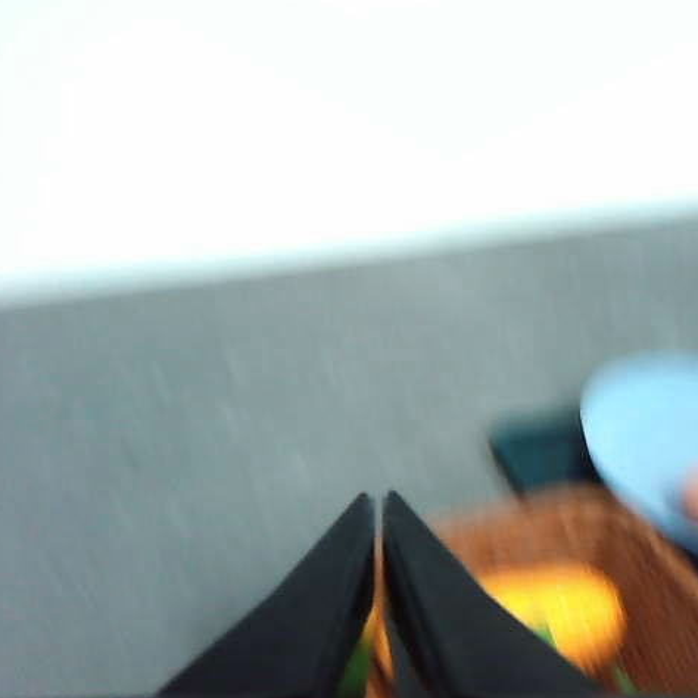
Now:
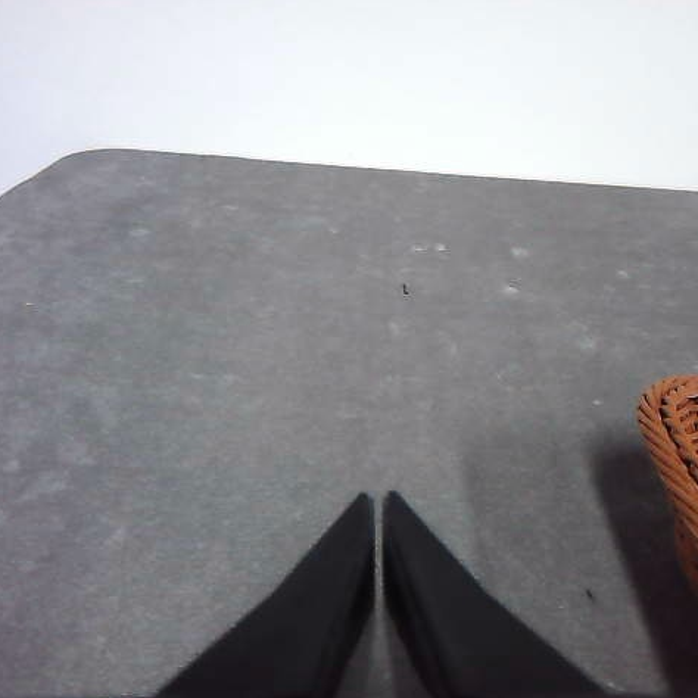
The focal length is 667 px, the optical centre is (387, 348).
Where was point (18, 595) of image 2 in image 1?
out of view
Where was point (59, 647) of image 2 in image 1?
out of view
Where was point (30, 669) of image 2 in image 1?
out of view
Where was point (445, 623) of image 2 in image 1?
on the gripper
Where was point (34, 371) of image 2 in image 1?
out of view
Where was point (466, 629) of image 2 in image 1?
on the gripper
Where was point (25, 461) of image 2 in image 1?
out of view
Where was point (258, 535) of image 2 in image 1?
out of view
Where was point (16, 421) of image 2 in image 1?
out of view
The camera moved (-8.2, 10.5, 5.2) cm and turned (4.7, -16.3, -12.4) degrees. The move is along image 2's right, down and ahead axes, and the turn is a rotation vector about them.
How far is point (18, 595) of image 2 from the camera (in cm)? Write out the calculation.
Match in image 1: out of view, so can't triangulate
Depth by eye ≈ 24.8 cm
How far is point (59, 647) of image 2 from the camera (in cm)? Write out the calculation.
Match in image 1: out of view, so can't triangulate
Depth by eye ≈ 23.2 cm
